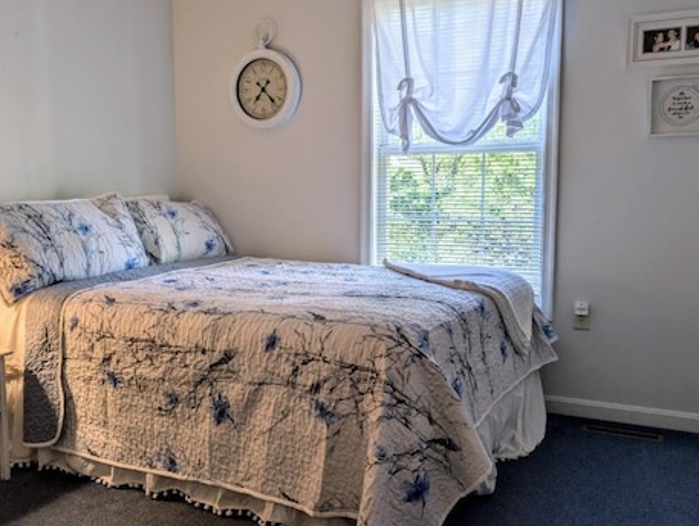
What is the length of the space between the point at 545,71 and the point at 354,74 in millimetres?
1035

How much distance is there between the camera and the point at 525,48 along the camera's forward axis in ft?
10.6

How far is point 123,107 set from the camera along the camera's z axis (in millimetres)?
3774

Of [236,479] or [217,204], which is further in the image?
[217,204]

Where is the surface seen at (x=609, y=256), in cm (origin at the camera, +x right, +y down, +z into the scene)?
(125, -3, 325)

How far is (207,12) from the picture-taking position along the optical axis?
4030 mm

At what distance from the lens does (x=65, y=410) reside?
261 cm

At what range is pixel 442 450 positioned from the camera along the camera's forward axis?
2089mm

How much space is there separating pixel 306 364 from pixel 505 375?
3.19 ft

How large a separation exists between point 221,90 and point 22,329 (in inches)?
78.7

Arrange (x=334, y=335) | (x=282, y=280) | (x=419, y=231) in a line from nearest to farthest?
(x=334, y=335)
(x=282, y=280)
(x=419, y=231)

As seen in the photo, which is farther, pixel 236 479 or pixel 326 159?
pixel 326 159

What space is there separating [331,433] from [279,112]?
7.54 ft

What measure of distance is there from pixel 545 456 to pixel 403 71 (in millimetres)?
2003

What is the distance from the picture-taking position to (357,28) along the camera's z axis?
3642 mm

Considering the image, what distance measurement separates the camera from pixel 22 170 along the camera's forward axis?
3177 mm

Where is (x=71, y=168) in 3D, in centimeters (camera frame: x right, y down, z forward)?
(-147, -50, 345)

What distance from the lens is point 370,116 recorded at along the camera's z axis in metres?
3.65

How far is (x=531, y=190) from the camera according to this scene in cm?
336

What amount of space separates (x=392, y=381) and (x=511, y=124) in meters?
1.75

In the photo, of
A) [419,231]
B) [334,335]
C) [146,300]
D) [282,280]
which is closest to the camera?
[334,335]

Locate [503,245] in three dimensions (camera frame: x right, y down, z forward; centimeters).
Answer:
(79, -9, 343)

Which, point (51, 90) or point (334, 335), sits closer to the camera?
point (334, 335)
